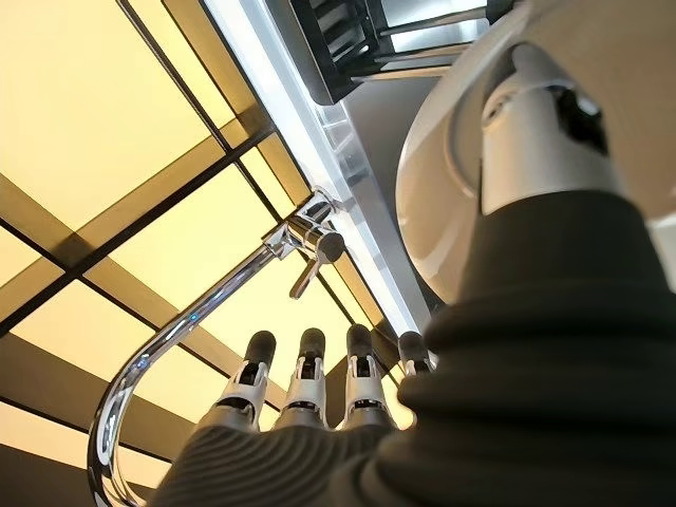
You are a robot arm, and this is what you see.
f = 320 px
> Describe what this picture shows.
A robotic hand with grey and black fingers is next to a pale round dish, with a shiny tap and glowing yellow panels behind it.
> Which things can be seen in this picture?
Robot hand, faucet, white round dish, dark rack, lit tiled panels
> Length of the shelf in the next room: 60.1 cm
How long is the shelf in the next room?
60.1 cm
> what is distance between the faucet located at (x=228, y=285) and the point at (x=287, y=279)
Approximately 8.4 inches.
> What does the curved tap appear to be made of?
It seems to be made of shiny, chrome-like metal.
